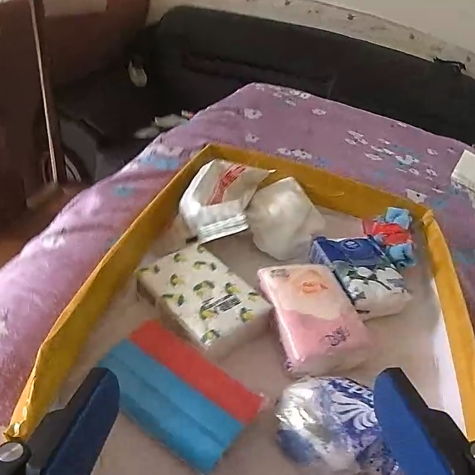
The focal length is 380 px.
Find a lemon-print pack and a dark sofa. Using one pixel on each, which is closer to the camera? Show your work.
Lemon-print pack: pixel (202, 297), depth ~ 22.0 cm
Dark sofa: pixel (343, 68), depth ~ 137.7 cm
Compare the depths: 22.0 < 137.7
Answer: lemon-print pack
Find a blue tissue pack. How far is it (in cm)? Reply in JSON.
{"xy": [365, 267], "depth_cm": 26.9}
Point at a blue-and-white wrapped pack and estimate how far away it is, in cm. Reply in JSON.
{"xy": [329, 428], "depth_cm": 16.9}
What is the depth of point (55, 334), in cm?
16.0
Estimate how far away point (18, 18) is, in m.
0.805
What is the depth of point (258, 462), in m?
0.173
